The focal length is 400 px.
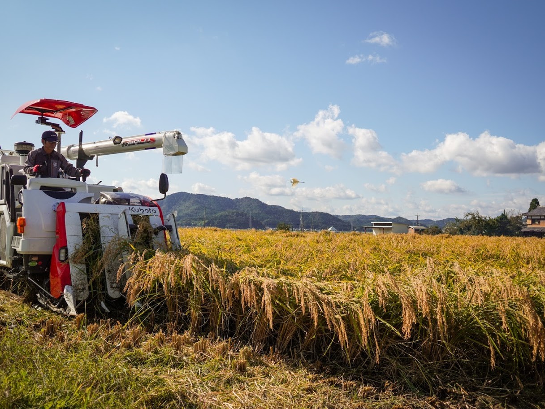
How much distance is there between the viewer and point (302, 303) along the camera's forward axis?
4.12m

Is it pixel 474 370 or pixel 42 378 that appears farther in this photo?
pixel 474 370

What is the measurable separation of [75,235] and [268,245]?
4.96 m

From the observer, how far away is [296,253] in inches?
289

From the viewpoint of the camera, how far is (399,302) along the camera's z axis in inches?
164

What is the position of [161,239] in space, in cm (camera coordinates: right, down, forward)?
(-173, 55, 624)

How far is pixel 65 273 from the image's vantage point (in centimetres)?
534

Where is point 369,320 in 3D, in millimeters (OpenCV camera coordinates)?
(987, 1182, 4158)

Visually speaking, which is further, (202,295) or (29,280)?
(29,280)

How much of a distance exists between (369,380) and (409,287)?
104 centimetres

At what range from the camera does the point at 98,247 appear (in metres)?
5.72

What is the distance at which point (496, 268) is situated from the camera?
544 cm

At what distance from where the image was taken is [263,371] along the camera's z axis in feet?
12.9

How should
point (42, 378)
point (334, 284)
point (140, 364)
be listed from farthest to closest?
point (334, 284) → point (140, 364) → point (42, 378)

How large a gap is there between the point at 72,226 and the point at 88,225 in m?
0.24

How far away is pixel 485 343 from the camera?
4065 millimetres

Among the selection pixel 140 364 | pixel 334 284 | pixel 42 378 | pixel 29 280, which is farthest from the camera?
pixel 29 280

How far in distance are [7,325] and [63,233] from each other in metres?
1.50

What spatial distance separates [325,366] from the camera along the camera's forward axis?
4.09 metres

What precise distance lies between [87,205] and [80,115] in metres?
3.34

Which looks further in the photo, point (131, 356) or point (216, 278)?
point (216, 278)

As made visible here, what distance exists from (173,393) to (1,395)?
1.22 meters

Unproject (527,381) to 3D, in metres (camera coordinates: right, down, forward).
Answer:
(2.42, 1.69, 3.93)
